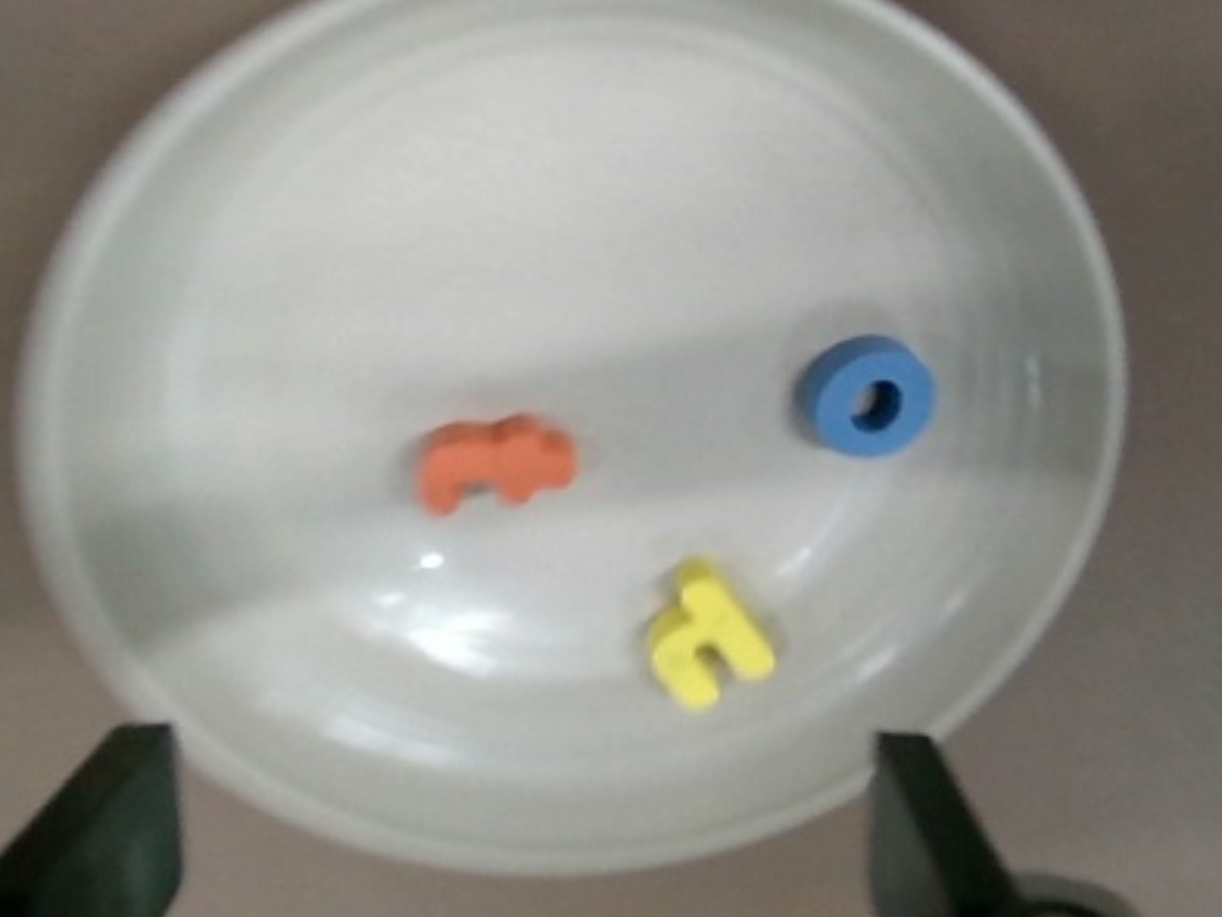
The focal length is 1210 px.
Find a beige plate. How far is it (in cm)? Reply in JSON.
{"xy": [235, 226], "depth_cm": 21.1}
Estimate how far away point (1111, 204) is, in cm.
23.3
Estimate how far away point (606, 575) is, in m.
0.26
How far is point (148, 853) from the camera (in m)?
0.14
